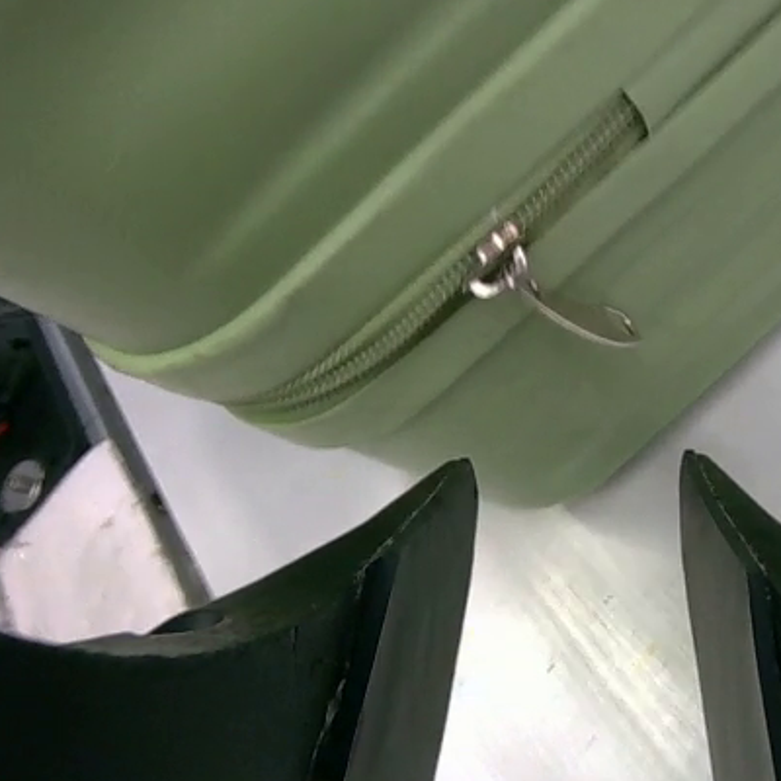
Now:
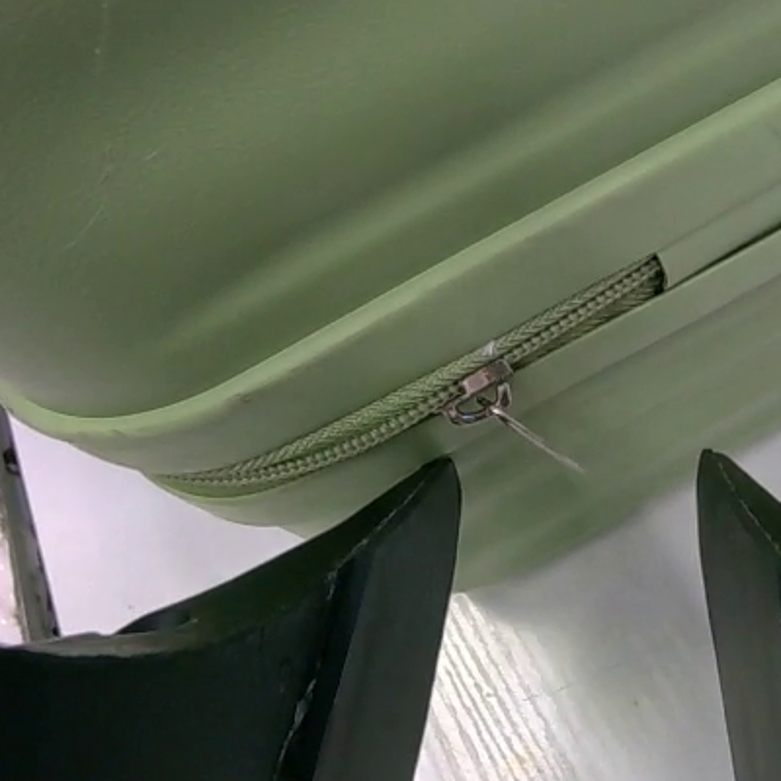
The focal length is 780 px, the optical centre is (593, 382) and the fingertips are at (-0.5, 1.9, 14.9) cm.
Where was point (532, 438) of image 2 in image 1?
[566, 324]
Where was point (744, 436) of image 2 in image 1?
out of view
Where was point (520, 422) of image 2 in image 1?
[549, 307]
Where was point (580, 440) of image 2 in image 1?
[616, 321]
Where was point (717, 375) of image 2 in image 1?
[743, 234]
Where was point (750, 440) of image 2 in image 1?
out of view
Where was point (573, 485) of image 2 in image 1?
[624, 379]
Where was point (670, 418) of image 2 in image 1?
[703, 286]
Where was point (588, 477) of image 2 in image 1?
[638, 364]
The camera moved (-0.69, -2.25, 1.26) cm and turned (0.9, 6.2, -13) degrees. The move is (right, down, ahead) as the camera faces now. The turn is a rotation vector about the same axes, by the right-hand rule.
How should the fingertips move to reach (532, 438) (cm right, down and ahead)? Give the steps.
In image 1: (566, 324)
Lens distortion: small
Corrected for the turn = (566, 324) rotated by (-0.9, -6.2, 13) degrees = (494, 322)
Parallax in y = 322 − 438 = -116 px
Pixels from centre = 322 − 382 = -60 px
Depth = (focal length × move down − pixels from centre × move ahead) / parallax = (780 × (-2.25) − (-60) × 1.26) / (-116) = (-1755 − (-75.6)) / (-116) = -1679.4 / (-116) = 14.5 cm
Right of the camera = (x − centre x) × depth / focal length = (532 − 593) × 14.5 / 780 = -1.1 cm
Down from the camera = (y − centre y) × depth / focal length = (438 − 382) × 14.5 / 780 = 1.0 cm
Offset = (right, down, depth) − fingertips = (-1.1, 1.0, 14.5) − (-0.5, 1.9, 14.9) = (-0.6, -0.9, -0.4) cm
Would closing now pinch that exact spot? yes
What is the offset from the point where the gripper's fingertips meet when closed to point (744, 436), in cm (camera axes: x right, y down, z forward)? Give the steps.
In image 1: out of view, so can't triangulate
Estimated depth ≈ 22.7 cm
Right of the camera = (x − centre x) × depth / focal length = (744 − 593) × 22.7 / 780 = 4.4 cm
Down from the camera = (y − centre y) × depth / focal length = (436 − 382) × 22.7 / 780 = 1.6 cm
Offset = (right, down, depth) − fingertips = (4.4, 1.6, 22.7) − (-0.5, 1.9, 14.9) = (4.9, -0.3, 7.8) cm
Would closing now pinch that exact spot? no
